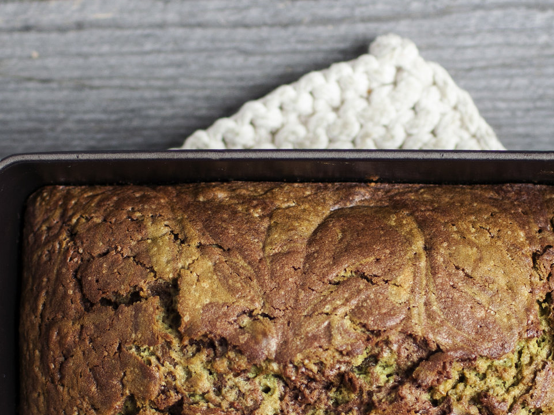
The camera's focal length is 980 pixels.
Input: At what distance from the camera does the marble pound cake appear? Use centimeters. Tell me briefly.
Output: 34.8 centimeters or so.
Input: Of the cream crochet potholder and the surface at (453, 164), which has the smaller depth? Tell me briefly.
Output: the surface at (453, 164)
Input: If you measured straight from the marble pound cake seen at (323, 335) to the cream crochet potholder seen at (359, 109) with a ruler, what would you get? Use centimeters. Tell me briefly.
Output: I'd say 11.7 centimeters.
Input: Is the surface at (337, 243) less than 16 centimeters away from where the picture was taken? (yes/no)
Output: no
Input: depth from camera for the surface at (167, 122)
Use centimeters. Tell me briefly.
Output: I'd estimate 43.2 centimeters.
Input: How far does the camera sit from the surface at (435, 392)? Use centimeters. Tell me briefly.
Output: Looks like 35.0 centimeters.
